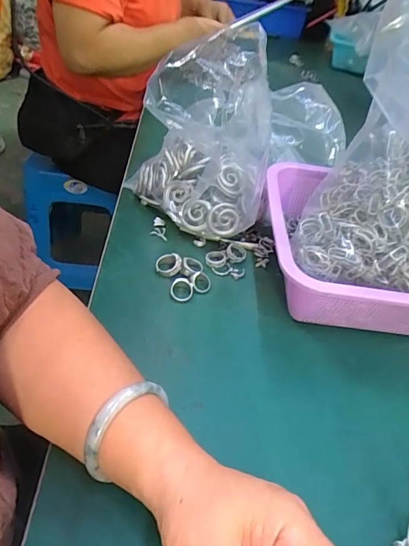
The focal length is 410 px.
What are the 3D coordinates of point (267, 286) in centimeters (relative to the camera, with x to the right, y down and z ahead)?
(7.1, 1.5, 45.7)

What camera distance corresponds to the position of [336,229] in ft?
1.34

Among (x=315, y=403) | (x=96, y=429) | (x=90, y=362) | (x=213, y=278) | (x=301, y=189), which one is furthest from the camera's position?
(x=301, y=189)

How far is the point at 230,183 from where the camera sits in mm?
465

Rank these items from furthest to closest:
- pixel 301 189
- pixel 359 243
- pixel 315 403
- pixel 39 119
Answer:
pixel 39 119, pixel 301 189, pixel 359 243, pixel 315 403

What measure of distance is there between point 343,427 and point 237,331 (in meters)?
0.12

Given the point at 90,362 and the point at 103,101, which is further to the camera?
the point at 103,101

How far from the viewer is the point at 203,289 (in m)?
0.43

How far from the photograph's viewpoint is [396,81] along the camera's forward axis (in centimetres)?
34.1

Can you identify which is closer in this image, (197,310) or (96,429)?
(96,429)

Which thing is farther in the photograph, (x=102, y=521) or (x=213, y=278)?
(x=213, y=278)

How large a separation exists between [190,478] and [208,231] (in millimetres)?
303

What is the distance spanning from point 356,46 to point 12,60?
2.12m

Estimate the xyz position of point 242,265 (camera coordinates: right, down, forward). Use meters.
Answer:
(0.045, -0.009, 0.472)

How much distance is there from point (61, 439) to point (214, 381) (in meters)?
0.14

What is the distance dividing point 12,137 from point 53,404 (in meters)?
2.23

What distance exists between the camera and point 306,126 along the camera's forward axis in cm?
64.6

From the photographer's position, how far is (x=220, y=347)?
382 mm

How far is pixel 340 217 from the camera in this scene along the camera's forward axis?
1.336ft

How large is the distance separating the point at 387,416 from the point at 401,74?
29.3cm

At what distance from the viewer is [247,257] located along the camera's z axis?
1.573 ft

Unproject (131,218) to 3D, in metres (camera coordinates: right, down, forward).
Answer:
(-0.093, -0.068, 0.511)

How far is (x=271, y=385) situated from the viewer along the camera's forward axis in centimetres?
36.3
